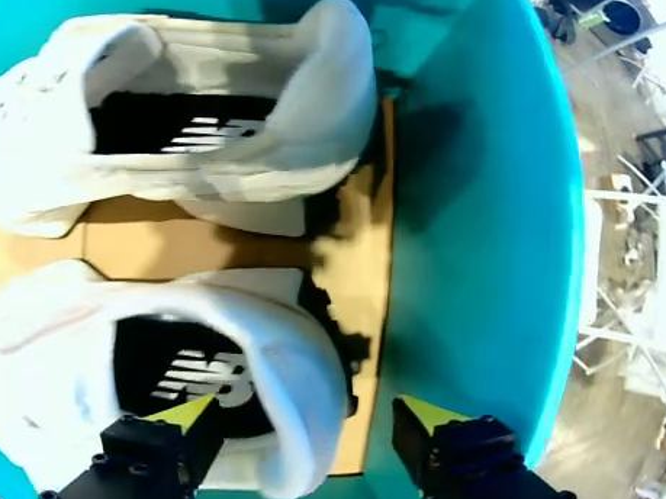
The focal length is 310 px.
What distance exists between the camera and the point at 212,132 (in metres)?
0.140

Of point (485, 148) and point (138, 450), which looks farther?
point (485, 148)

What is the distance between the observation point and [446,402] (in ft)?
0.376

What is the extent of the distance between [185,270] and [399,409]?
14.6 centimetres

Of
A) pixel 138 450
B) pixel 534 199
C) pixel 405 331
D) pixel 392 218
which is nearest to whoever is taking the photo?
pixel 138 450

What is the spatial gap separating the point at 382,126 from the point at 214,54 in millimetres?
124

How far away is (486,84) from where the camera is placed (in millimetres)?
101

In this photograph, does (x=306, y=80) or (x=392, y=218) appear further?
(x=392, y=218)

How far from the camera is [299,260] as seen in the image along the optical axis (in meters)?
0.187

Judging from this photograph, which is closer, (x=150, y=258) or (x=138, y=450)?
(x=138, y=450)

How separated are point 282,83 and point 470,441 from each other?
161 millimetres

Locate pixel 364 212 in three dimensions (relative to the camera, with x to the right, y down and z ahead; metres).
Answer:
(0.021, -0.024, 0.196)

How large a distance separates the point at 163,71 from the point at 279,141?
9.3cm

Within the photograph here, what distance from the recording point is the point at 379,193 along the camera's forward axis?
0.649ft

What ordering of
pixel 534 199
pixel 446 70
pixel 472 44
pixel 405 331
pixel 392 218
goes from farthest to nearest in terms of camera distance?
1. pixel 392 218
2. pixel 405 331
3. pixel 446 70
4. pixel 472 44
5. pixel 534 199

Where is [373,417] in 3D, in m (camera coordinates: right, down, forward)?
(0.030, 0.115, 0.189)

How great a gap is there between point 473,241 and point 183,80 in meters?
0.156

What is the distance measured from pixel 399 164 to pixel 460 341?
0.123 m

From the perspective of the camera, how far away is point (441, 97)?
0.139 metres

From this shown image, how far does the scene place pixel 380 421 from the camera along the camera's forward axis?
17.8 centimetres

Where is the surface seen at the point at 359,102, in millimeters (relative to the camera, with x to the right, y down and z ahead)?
(8, -45, 85)

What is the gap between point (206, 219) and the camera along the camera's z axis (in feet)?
0.578

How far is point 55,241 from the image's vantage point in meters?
0.154
